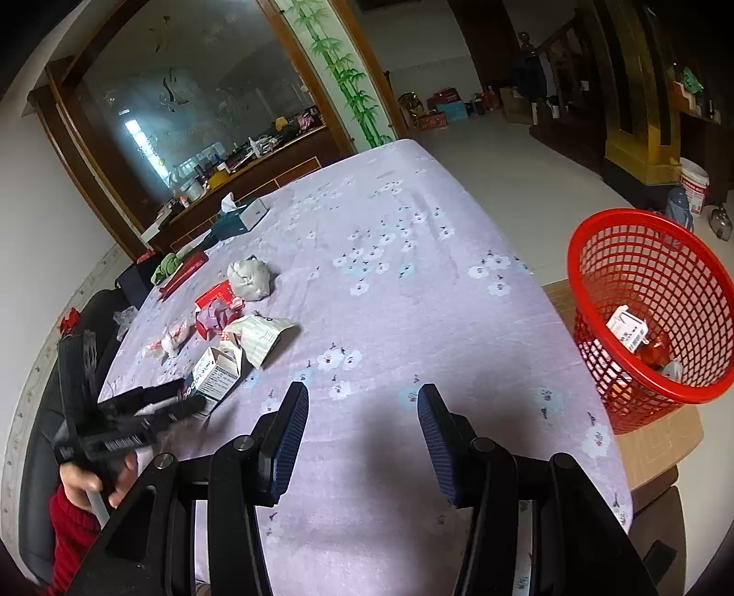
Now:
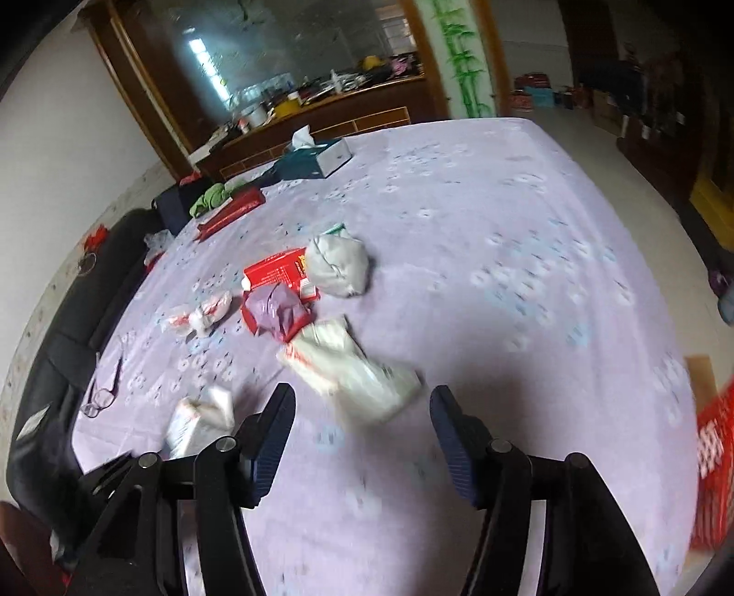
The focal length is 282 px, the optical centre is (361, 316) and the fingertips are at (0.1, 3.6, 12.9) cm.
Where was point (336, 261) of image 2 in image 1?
[245, 274]
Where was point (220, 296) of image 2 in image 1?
[182, 323]
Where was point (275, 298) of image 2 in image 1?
[213, 306]
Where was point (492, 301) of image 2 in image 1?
[345, 271]
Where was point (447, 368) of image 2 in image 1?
[315, 317]
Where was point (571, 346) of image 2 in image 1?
[399, 277]
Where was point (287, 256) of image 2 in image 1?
[221, 284]
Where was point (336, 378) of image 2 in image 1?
[249, 341]
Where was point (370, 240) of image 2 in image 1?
[275, 263]
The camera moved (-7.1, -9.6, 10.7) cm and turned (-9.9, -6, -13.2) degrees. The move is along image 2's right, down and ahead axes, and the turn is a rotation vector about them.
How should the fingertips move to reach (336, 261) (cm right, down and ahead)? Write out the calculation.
In image 1: (245, 274)
Lens distortion: too large to triangulate
Depth ≈ 23.1 cm
Right of the camera = (x - centre x) × depth / focal length = (336 - 361) × 23.1 / 282 = -2.0 cm
Down from the camera = (y - centre y) × depth / focal length = (261 - 316) × 23.1 / 282 = -4.5 cm
From the fingertips = (right, down, depth) - fingertips = (-2.0, -4.5, 23.1) - (0.1, 3.6, 12.9) = (-2.1, -8.1, 10.2) cm
Between the fingers? no
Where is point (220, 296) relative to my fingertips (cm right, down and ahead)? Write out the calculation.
In image 1: (182, 323)
Lens distortion: too large to triangulate
Depth ≈ 30.2 cm
Right of the camera ≈ -16.6 cm
Down from the camera ≈ -2.3 cm
From the fingertips = (right, down, depth) - fingertips = (-16.6, -2.3, 30.2) - (0.1, 3.6, 12.9) = (-16.7, -5.9, 17.3) cm
Between the fingers? no
